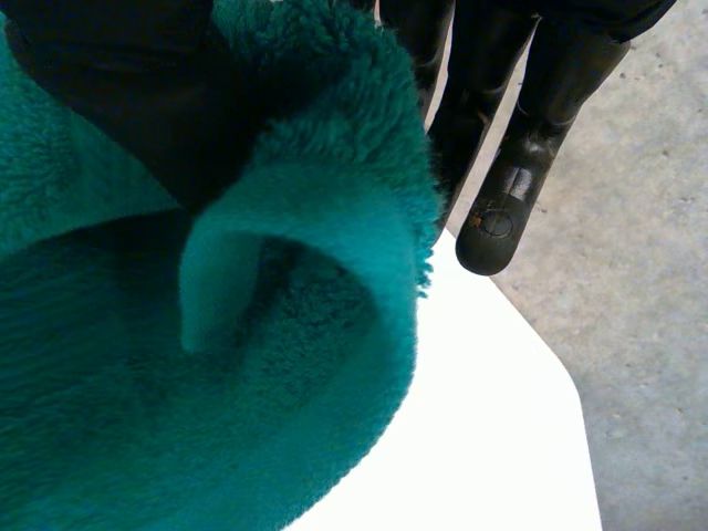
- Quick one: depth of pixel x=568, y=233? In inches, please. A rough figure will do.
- Approximately 21 in.
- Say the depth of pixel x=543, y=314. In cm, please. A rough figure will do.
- Its depth is about 59 cm.
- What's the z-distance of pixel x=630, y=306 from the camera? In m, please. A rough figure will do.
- It's about 0.55 m away.
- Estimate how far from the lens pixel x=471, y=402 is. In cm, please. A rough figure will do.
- 36 cm, roughly.
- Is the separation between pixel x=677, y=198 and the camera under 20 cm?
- Nope.
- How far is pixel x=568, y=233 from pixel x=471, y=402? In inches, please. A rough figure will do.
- It comes to 12 in.
